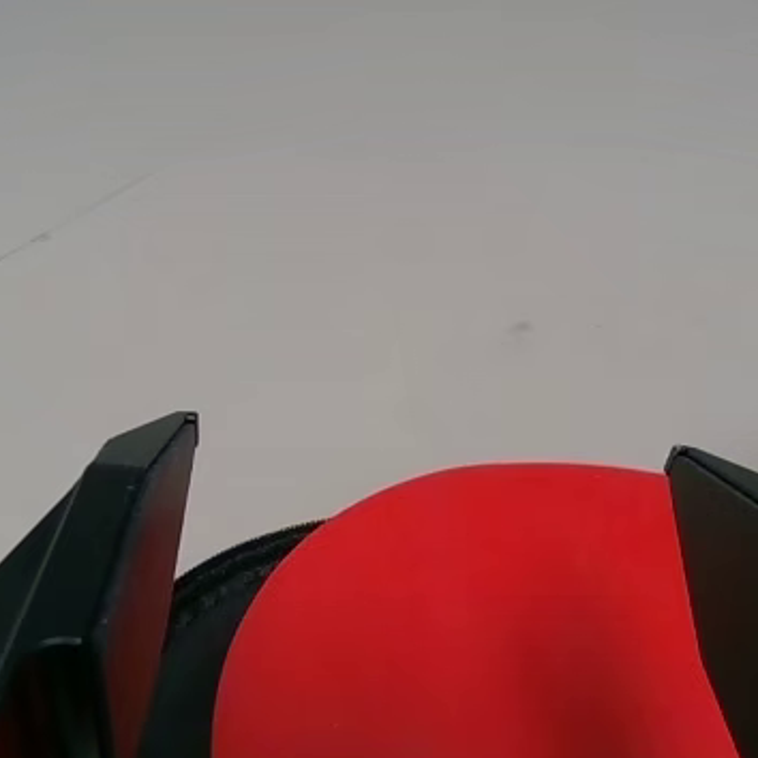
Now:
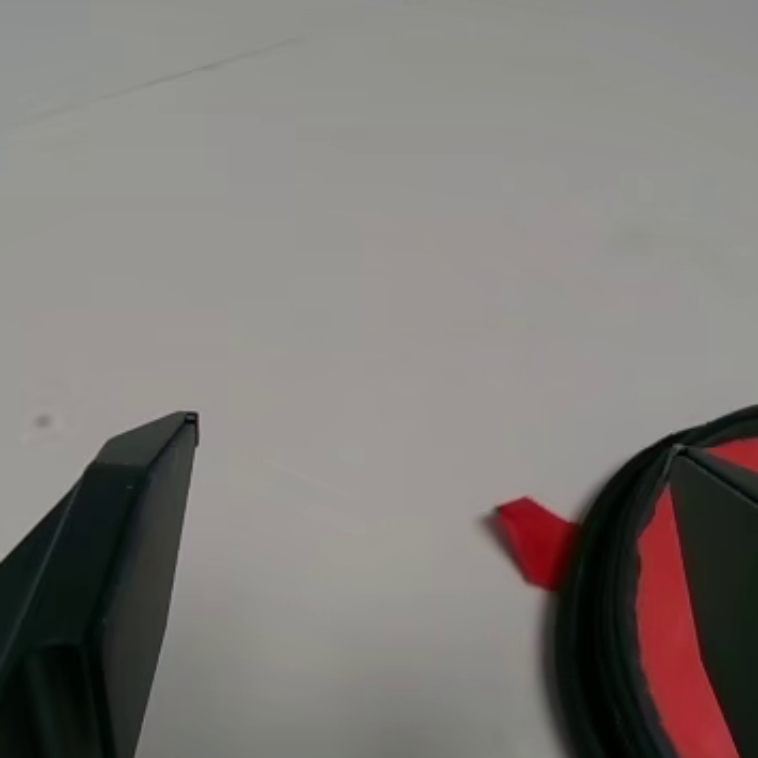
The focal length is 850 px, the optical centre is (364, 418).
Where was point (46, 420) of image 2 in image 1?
out of view
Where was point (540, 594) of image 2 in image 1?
out of view
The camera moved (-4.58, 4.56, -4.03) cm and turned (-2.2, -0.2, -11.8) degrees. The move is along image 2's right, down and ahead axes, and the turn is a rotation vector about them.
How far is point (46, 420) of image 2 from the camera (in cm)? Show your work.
In image 1: out of view, so can't triangulate
Depth by eye ≈ 26.0 cm
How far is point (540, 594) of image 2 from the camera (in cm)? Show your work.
In image 1: out of view, so can't triangulate
Depth by eye ≈ 23.6 cm
